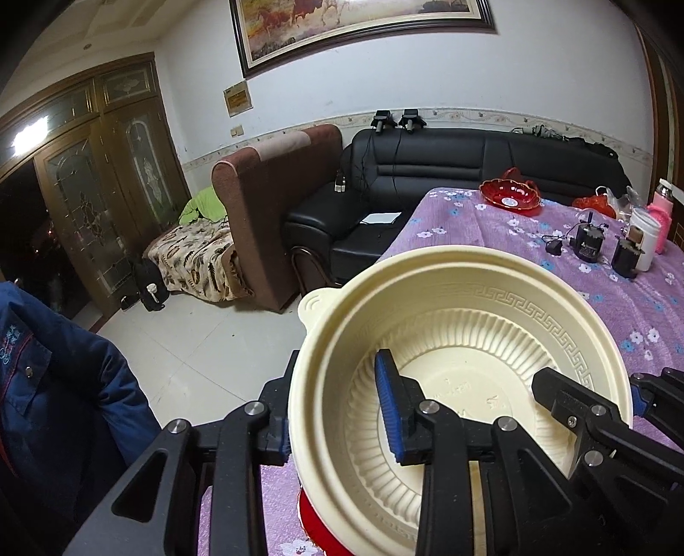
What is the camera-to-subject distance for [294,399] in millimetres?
76

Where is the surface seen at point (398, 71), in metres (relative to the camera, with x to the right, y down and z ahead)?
(0.368, -1.388, 1.231)

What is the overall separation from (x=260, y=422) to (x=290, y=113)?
2.21 meters

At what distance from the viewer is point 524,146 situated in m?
1.03

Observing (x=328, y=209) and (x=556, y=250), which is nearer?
(x=556, y=250)

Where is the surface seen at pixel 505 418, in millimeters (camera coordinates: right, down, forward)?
(52, 42, 64)

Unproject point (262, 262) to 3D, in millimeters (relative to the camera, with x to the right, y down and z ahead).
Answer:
(-405, -132, 1303)

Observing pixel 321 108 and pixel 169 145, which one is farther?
pixel 169 145

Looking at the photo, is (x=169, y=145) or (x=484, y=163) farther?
(x=169, y=145)

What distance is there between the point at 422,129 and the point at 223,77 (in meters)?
1.87

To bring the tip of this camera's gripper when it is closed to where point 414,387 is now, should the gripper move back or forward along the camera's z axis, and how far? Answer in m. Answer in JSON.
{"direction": "back", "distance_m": 0.042}

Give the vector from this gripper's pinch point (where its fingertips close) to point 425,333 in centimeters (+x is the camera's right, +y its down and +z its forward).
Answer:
(4.6, -1.0, 0.8)

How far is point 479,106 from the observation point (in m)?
1.16

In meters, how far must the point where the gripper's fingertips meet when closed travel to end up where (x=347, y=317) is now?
0.04

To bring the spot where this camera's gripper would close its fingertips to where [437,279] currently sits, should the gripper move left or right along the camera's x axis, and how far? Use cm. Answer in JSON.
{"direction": "right", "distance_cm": 5.0}

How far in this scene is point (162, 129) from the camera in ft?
6.86

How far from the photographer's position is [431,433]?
0.218ft

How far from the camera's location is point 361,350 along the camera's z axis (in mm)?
111

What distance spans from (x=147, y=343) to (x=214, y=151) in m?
1.97

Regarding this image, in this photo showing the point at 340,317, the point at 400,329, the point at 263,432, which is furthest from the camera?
the point at 400,329

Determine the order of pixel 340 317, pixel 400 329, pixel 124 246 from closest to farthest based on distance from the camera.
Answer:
pixel 340 317
pixel 400 329
pixel 124 246

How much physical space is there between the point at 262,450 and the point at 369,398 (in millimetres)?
58

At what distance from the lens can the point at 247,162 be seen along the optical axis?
104.0 centimetres

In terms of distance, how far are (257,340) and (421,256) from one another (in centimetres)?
141.8

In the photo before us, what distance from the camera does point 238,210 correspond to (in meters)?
1.14

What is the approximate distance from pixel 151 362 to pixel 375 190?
1837 millimetres

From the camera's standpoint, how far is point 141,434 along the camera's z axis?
292 mm
